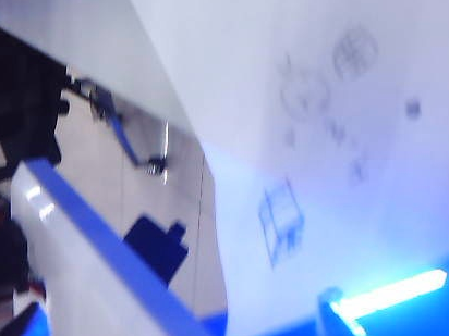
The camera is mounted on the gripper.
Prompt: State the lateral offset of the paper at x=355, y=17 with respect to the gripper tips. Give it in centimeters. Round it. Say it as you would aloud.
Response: four centimetres to the right

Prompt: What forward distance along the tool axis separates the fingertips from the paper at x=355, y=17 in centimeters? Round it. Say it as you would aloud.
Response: six centimetres

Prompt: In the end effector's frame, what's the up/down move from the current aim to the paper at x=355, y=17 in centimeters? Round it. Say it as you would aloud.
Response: four centimetres up

